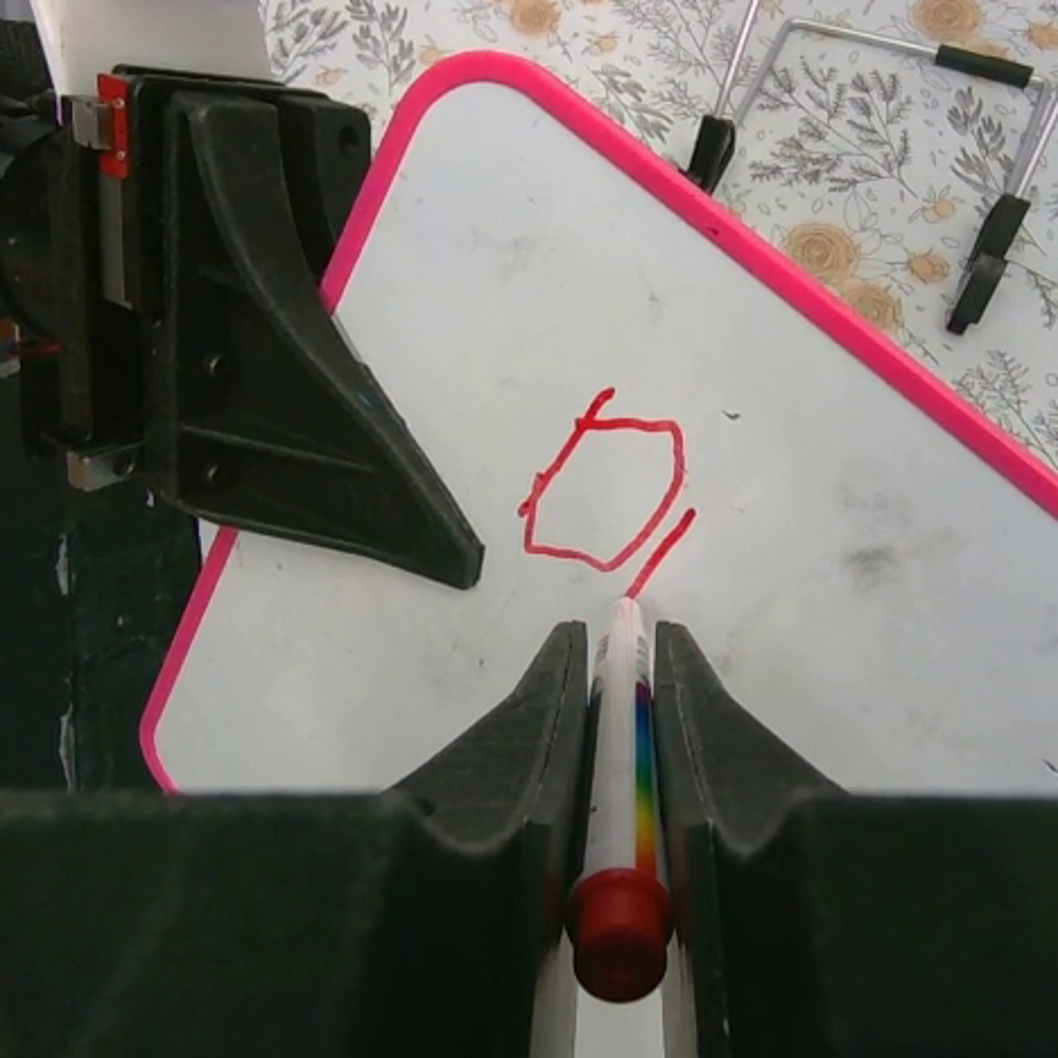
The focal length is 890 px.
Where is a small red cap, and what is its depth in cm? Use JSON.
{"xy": [620, 907], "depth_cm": 8.3}
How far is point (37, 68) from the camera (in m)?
0.22
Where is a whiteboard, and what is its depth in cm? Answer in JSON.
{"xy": [912, 602], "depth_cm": 18.5}
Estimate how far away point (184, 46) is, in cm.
19.8
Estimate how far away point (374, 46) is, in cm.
53.3
